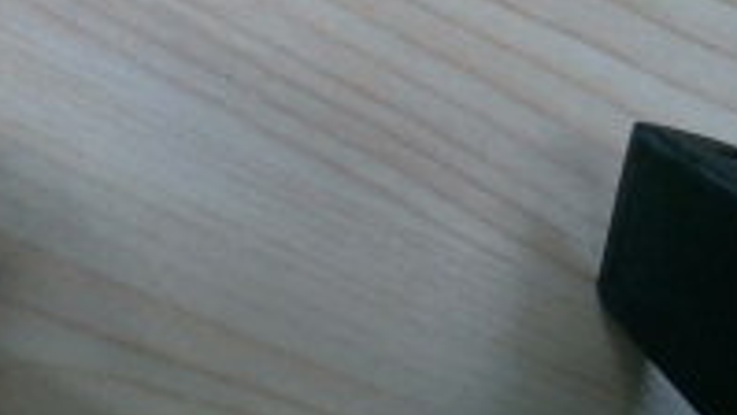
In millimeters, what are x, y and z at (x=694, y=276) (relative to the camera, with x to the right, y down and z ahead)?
(30, 6, 85)

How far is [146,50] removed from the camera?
0.112 metres

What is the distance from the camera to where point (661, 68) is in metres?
0.125

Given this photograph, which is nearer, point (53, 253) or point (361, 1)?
point (53, 253)

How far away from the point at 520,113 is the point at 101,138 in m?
0.058

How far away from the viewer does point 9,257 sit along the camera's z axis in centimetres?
9.7

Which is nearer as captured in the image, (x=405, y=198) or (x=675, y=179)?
(x=675, y=179)

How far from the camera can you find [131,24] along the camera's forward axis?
11.4cm

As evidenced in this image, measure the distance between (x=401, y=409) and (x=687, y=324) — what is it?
0.106 ft

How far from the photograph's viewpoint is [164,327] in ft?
0.320

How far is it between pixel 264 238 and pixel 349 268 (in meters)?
0.011

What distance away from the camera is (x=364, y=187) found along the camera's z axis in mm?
110

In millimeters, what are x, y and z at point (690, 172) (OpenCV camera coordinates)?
(30, -4, 83)

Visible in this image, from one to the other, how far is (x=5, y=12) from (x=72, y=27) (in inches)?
0.42

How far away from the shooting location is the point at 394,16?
0.399 feet

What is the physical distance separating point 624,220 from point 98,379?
0.202 ft

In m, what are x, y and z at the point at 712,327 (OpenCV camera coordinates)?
(0.031, 0.011, 0.083)

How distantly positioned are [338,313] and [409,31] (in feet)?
0.145

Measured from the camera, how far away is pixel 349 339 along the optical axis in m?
0.101

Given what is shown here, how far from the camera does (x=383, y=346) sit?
102mm
